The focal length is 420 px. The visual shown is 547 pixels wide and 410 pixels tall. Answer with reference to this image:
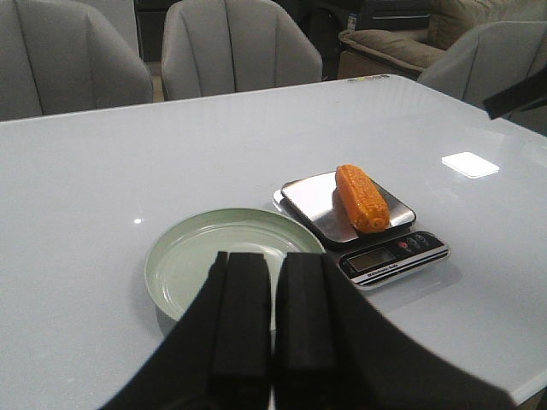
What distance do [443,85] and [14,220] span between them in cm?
102.7

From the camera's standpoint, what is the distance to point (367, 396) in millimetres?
64

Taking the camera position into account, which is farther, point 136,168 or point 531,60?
point 531,60

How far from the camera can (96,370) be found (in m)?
0.37

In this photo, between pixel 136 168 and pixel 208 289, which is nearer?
pixel 208 289

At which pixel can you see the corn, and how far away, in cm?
(361, 197), 49.2 cm

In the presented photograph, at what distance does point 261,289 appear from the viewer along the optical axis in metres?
0.10

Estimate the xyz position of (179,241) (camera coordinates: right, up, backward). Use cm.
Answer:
(-11.1, -6.5, -49.5)

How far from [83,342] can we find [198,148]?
0.41 m

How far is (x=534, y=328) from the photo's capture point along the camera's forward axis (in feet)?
1.43

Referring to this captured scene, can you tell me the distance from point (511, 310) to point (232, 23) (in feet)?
3.49

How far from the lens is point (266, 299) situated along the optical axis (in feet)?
0.30

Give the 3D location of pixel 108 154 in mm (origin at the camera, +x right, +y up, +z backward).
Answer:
(-278, 53, -704)

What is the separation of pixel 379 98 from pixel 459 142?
0.824 feet

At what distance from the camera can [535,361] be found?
402mm

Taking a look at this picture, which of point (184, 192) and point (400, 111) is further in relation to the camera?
point (400, 111)

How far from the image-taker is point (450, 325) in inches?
17.07

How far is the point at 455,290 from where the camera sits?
47.7 cm
